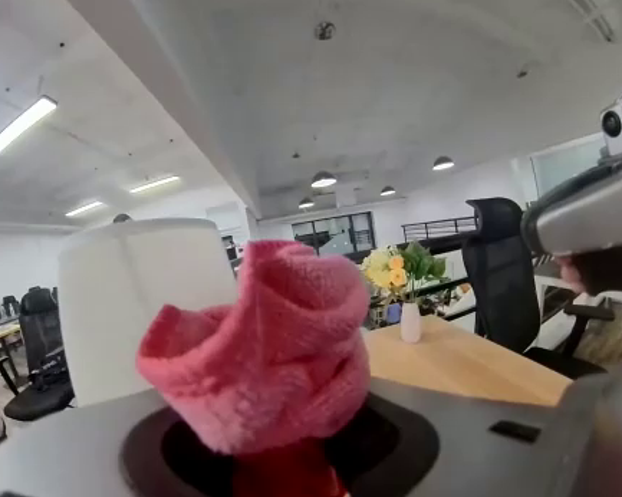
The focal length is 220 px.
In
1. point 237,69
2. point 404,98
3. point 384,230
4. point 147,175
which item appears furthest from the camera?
point 384,230

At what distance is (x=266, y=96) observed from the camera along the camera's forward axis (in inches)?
119.08

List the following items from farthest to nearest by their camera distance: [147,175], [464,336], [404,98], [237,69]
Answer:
1. [147,175]
2. [404,98]
3. [237,69]
4. [464,336]

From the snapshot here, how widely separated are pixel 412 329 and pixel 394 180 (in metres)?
6.53

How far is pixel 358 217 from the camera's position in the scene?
266.30 inches

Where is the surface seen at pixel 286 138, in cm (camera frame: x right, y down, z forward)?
(-46.9, -237.5, 440.2)

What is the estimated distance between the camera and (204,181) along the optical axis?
15.593 feet

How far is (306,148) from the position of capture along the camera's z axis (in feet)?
16.39

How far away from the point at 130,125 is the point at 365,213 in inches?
248.12

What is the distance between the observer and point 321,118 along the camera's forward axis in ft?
12.87

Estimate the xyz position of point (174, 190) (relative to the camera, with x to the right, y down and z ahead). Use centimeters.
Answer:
(-324.6, -147.6, 451.6)

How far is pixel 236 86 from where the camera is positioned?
2.63m

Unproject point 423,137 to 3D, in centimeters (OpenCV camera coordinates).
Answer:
(283.4, -274.9, 494.6)

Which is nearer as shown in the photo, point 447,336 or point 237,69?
point 447,336

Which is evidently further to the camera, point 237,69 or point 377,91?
point 377,91

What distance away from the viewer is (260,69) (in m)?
2.43

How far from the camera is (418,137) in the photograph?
4974 millimetres

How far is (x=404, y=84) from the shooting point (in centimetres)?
313.1

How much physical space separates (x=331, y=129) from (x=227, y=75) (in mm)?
2551

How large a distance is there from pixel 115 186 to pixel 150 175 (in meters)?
1.00

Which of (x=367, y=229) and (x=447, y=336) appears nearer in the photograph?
(x=447, y=336)

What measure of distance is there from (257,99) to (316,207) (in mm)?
3873

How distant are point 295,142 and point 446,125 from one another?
3.54 m
